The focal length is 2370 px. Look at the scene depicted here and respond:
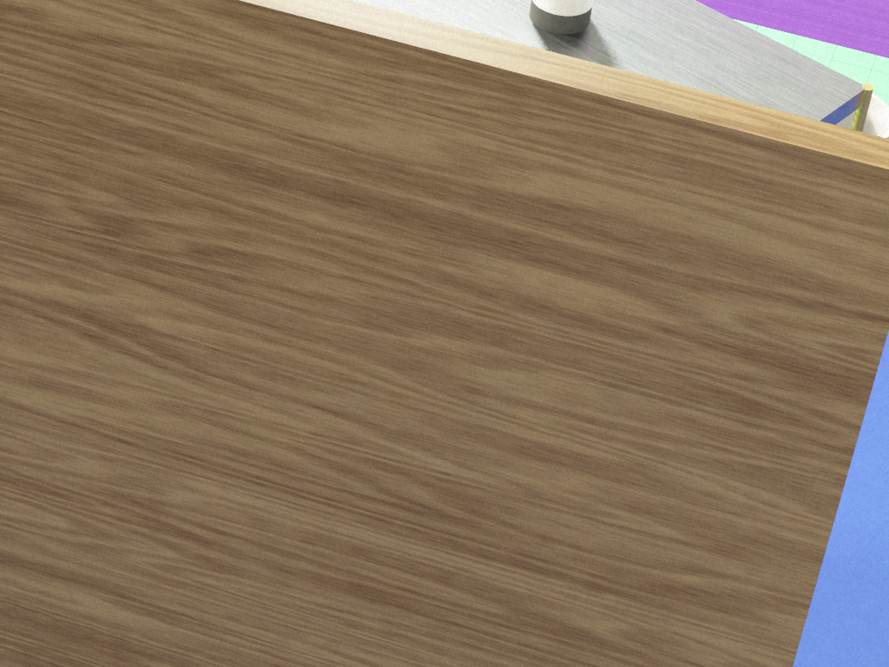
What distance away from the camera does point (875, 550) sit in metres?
2.69

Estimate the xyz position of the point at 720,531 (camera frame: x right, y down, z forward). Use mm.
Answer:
(117, 84, 1001)

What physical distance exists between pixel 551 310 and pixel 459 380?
0.06 metres

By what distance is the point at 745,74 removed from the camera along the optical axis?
64.97 inches

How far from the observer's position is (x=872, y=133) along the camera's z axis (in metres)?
1.82

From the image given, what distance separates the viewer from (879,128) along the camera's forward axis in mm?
1812

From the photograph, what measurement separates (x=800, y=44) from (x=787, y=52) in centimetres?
39.4

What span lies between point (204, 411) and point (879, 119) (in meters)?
0.90

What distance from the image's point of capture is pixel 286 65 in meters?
0.93

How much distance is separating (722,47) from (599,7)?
95 mm

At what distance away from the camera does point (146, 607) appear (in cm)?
114.3

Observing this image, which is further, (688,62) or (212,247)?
(688,62)

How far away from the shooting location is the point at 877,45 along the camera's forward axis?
135.09 inches

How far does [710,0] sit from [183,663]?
2.46 meters

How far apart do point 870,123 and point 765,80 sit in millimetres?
203

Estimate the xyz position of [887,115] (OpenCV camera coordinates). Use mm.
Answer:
(336, -165, 1796)

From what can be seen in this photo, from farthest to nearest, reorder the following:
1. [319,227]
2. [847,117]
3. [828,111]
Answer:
[847,117] > [828,111] > [319,227]

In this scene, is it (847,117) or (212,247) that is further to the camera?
(847,117)

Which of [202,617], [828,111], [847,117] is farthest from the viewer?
[847,117]

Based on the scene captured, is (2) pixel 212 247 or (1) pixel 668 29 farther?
(1) pixel 668 29

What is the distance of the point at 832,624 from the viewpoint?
8.516 feet

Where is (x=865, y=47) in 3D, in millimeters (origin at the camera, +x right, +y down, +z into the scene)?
(611, -416, 3439)

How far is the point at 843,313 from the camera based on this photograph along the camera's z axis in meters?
0.91
